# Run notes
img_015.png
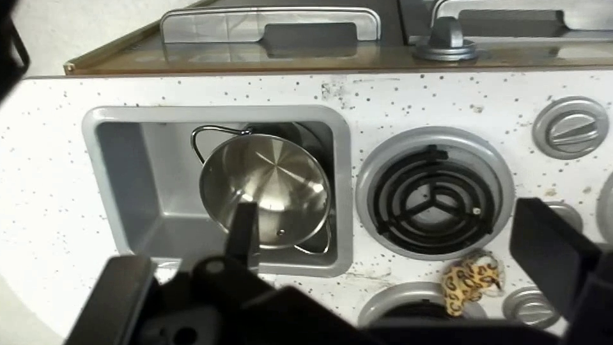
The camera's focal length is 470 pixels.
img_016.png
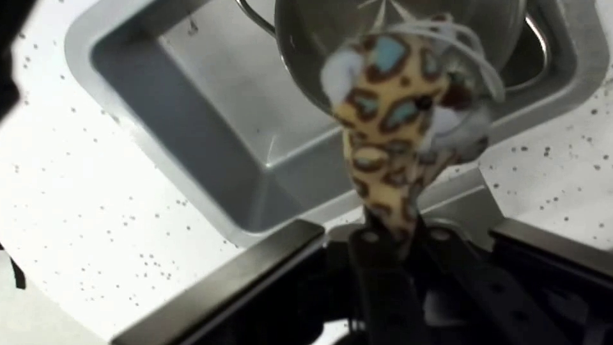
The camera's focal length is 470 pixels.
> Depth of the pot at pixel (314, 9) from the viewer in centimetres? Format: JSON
{"estimate_cm": 24.3}
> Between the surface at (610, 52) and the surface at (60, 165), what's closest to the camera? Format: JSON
{"estimate": "surface at (610, 52)"}
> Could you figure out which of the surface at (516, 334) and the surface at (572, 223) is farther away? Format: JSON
{"estimate": "surface at (572, 223)"}
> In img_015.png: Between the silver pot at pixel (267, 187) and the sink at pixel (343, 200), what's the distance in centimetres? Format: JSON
{"estimate_cm": 7.5}
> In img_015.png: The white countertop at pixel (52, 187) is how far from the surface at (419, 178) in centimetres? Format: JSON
{"estimate_cm": 36.7}
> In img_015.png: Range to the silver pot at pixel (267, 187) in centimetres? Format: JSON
{"estimate_cm": 45.0}
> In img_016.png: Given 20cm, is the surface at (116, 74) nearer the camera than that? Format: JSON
{"estimate": false}
